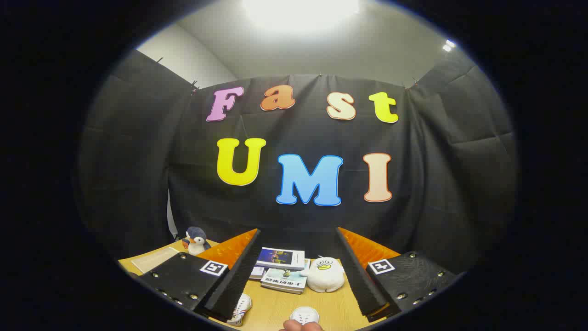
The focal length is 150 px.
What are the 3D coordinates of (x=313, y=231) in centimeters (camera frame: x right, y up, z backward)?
(7.8, -36.7, -75.0)

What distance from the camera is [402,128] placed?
29.29 inches

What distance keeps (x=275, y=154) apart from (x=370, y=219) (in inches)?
26.33

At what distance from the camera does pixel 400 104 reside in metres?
0.765

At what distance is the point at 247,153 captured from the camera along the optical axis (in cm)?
85.0

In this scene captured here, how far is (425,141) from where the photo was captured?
2.247 feet

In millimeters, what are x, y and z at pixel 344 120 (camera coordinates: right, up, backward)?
(261, 341, -806)

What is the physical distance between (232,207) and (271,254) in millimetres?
409

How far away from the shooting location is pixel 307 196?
776 millimetres

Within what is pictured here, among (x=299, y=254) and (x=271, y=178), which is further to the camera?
(x=271, y=178)

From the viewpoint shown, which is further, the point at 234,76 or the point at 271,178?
the point at 234,76

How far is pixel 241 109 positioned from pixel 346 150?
749 millimetres

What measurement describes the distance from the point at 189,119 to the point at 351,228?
151.0cm

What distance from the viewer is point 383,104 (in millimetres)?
784

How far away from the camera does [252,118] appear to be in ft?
2.871

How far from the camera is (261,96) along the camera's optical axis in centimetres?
89.6

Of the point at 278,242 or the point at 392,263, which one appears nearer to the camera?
the point at 392,263
